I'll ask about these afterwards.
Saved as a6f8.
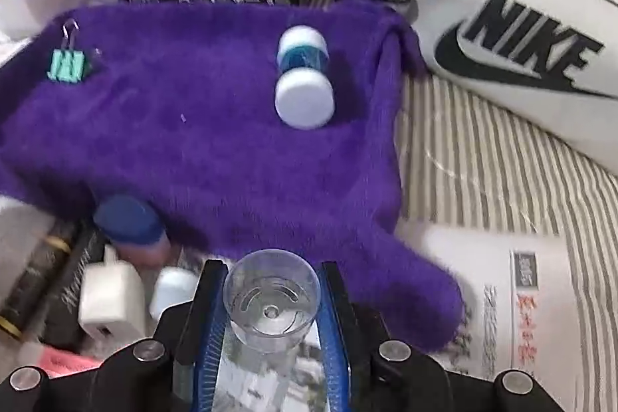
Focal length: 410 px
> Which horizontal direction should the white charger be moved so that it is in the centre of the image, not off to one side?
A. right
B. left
A
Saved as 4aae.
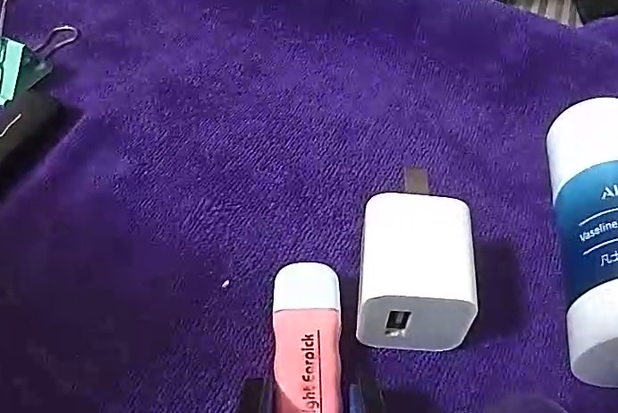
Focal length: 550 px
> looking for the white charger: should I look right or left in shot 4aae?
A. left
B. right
B
